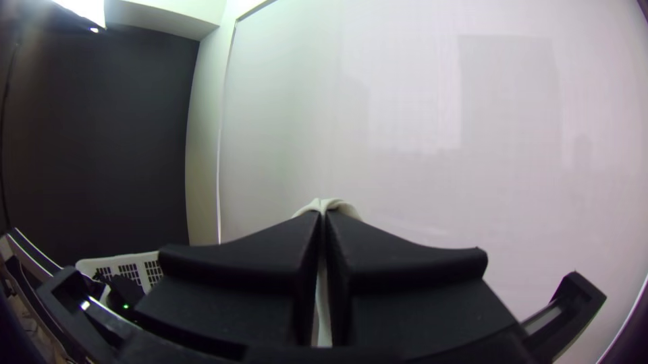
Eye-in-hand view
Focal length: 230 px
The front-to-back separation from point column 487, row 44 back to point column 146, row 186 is 79.9 cm.
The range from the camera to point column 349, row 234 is 6.3 cm.
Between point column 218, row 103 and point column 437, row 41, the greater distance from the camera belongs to point column 218, row 103.
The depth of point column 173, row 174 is 136.4 cm.
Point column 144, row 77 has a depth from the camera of 112.1 cm.
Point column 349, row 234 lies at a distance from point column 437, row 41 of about 58.9 cm.
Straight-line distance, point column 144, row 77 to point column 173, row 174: 70.7 cm.
